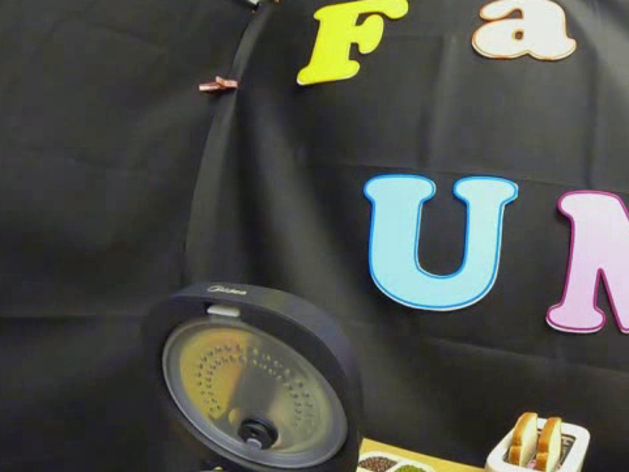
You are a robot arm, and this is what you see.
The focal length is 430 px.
I'm wondering how far pixel (309, 413) is from pixel (200, 334).
1. 0.224 meters 2. 0.137 meters
=> 2
How much distance lies between pixel (211, 141) and pixel (615, 386), point to point?
1. 0.476 meters 2. 0.759 meters 3. 1.212 meters 4. 1.936 meters
=> 3
Camera distance of pixel (615, 386)?
1. 1.138 meters 2. 0.148 meters 3. 0.576 meters 4. 0.292 meters
=> 3
For pixel (211, 141) and pixel (309, 413), whose distance to the camera is larger?
1. pixel (309, 413) 2. pixel (211, 141)
=> 2
depth from camera for pixel (382, 403)
1. 0.855 meters 2. 0.400 meters 3. 0.188 meters
=> 1
Say the depth of pixel (200, 334).
1. 0.962 meters 2. 0.386 meters 3. 0.609 meters 4. 1.519 meters
=> 2
Of pixel (241, 297) and pixel (426, 198), which sits deeper in the scene?
1. pixel (426, 198) 2. pixel (241, 297)
=> 1
Estimate the distance that separates pixel (382, 403) and pixel (241, 297).
1. 0.652 meters 2. 0.425 meters 3. 0.277 meters
=> 1
